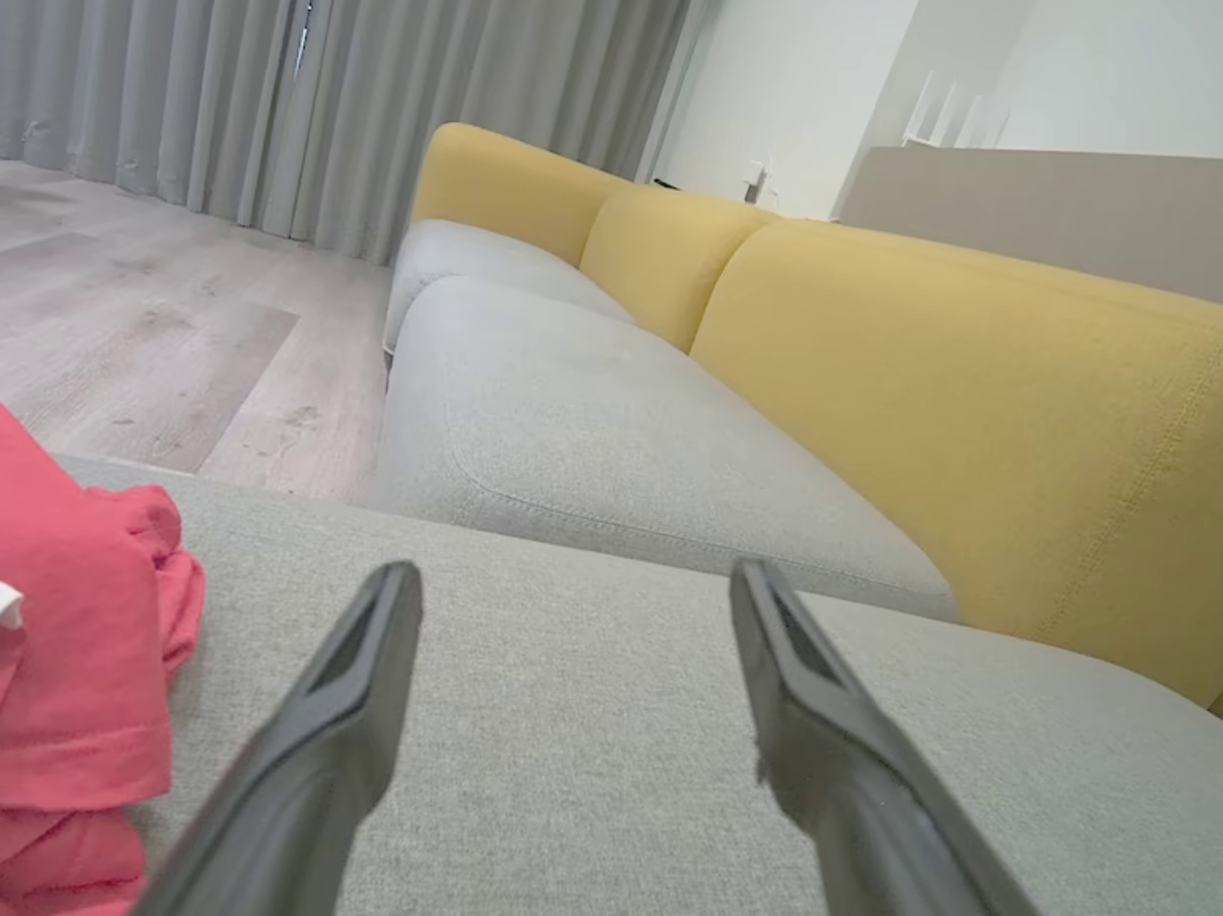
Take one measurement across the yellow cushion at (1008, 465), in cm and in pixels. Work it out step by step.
Actual size ≈ 40.4 cm
Edges: (960, 607), (1075, 274)
Size in the image = √((1075 − 960)² + (607 − 274)²) = 352 px
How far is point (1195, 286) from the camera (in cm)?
100.1
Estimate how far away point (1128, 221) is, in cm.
111.9
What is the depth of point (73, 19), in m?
2.913
